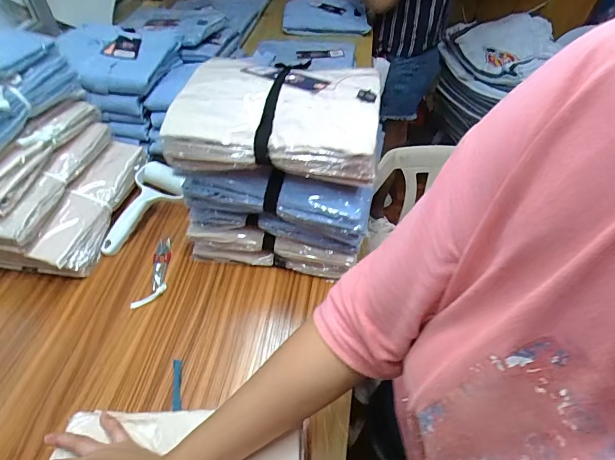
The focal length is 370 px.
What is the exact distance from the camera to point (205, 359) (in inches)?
20.07

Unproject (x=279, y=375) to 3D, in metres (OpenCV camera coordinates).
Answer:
(-0.026, 0.133, 0.341)

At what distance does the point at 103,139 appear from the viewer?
2.061 feet

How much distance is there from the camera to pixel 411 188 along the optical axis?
1028mm

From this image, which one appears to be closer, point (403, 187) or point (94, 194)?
point (94, 194)

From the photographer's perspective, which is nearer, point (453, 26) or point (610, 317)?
point (610, 317)

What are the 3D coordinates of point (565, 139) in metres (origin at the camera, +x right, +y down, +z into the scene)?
(0.122, -0.043, 0.178)

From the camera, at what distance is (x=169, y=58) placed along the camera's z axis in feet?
2.569

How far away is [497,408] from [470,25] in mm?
1865

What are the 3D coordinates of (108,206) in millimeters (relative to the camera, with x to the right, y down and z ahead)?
(-327, -38, 615)

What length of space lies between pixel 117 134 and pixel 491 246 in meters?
0.697

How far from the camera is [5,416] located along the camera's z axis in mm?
457

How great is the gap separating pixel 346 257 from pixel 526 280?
1.198ft

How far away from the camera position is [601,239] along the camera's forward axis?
0.165 meters

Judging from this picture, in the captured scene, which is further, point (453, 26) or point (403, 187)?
point (453, 26)

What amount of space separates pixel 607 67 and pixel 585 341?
124mm

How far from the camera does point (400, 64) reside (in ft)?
4.011

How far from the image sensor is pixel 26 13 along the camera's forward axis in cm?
74.5

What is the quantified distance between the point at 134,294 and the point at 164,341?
102 millimetres

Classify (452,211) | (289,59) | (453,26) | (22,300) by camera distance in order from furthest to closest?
(453,26) → (289,59) → (22,300) → (452,211)

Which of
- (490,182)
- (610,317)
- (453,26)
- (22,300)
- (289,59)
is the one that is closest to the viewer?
(610,317)

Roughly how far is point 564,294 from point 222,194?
1.342ft

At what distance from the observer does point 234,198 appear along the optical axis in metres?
0.499
